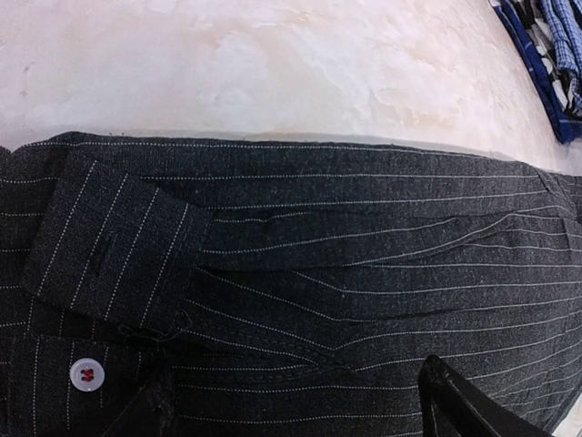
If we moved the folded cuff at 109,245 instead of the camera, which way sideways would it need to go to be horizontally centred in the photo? Right
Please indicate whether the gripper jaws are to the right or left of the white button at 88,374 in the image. Right
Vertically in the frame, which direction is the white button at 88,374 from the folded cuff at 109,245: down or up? Down
